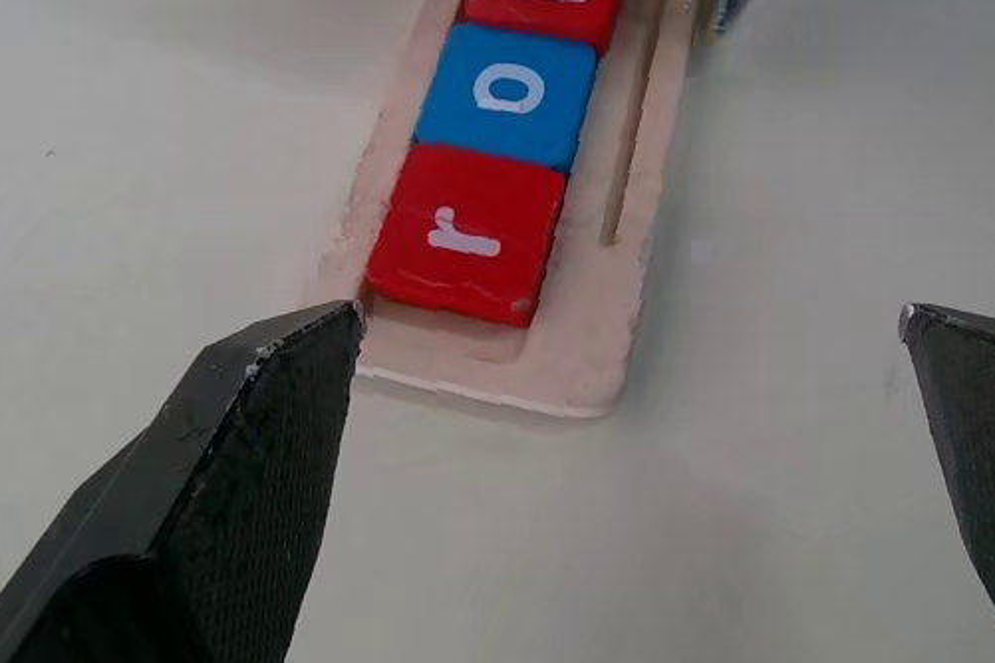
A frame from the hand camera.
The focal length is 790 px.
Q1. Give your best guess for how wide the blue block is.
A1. ~3.2 centimeters

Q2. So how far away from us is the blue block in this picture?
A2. ~16.1 centimeters

